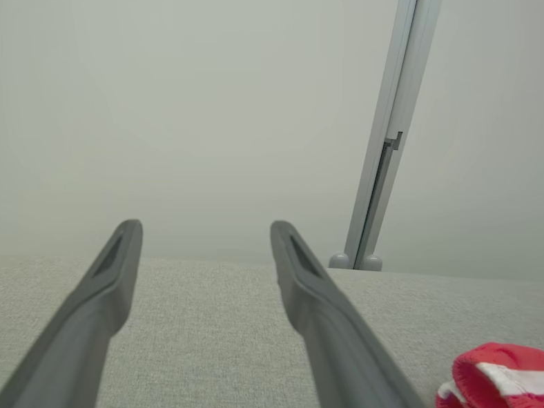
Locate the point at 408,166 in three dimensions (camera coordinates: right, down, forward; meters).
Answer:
(0.261, -0.075, 0.707)

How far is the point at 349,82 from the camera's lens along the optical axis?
63.5 centimetres

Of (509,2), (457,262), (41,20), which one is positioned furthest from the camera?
(457,262)

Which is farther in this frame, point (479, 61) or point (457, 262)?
point (457, 262)

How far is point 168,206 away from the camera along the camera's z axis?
0.69 metres

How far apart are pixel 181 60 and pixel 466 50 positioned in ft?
1.62

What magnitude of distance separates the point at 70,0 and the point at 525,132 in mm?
861

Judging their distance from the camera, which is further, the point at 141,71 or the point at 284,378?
the point at 141,71

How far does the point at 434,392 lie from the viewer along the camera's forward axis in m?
0.27

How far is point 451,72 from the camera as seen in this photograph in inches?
25.47

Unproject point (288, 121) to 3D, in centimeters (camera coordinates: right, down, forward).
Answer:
(3.1, -15.7, 65.0)

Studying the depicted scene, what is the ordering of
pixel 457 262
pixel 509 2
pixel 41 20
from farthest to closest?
pixel 457 262
pixel 509 2
pixel 41 20

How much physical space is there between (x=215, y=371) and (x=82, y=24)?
0.61 meters

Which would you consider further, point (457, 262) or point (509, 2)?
point (457, 262)

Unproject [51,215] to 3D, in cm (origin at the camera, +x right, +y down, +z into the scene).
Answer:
(-48.2, 2.5, 67.8)

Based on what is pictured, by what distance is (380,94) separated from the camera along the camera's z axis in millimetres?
649

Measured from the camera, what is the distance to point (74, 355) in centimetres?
5.8

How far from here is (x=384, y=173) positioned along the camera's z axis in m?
0.71

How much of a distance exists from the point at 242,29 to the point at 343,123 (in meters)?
0.25

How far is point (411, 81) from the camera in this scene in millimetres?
648

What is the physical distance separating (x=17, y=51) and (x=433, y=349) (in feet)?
2.53

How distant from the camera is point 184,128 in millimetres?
636

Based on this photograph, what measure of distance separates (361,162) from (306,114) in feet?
0.47
